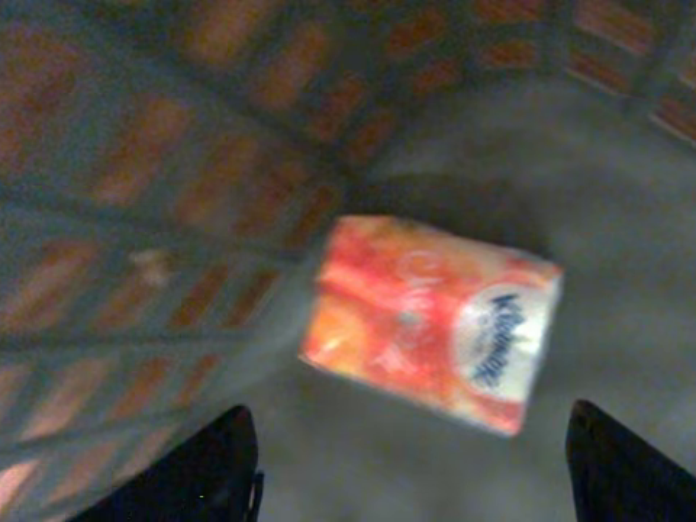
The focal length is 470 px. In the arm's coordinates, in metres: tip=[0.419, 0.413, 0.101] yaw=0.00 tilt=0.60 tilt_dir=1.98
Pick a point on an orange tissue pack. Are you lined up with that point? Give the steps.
Orange tissue pack: pixel (437, 302)
Going straight down, the gripper lands at: (457, 385)
Offset right in the image ≈ -0.006 m
Offset up in the image ≈ 0.026 m
Image right, in the arm's axes = (cos(yaw), sin(yaw)) = (cos(0.00), sin(0.00)) = (1.000, 0.000)
Image up, in the arm's axes = (-sin(yaw), cos(yaw)) = (0.000, 1.000)
Move = offset right × image right + offset up × image up = -0.006 × (1.000, 0.000) + 0.026 × (0.000, 1.000) = (-0.006, 0.026) m
New position = tip + move = (0.419, 0.413) + (-0.006, 0.026) = (0.413, 0.439) m
Length of the move = √((-0.006)² + 0.026²) = 0.027 m
Lined up (within 0.02 m)? 0.027 ≥ 0.02, so no
